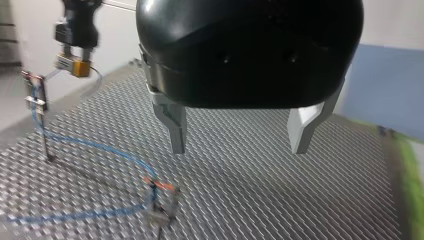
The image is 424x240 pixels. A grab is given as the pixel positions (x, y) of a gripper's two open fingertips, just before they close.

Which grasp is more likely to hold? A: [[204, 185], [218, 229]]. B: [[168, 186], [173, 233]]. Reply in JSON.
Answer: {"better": "B", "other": "misses"}

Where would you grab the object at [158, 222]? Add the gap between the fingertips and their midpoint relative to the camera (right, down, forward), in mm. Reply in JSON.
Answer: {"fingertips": [[128, 211], [194, 202]], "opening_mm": 75, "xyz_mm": [-59, 87, 343]}

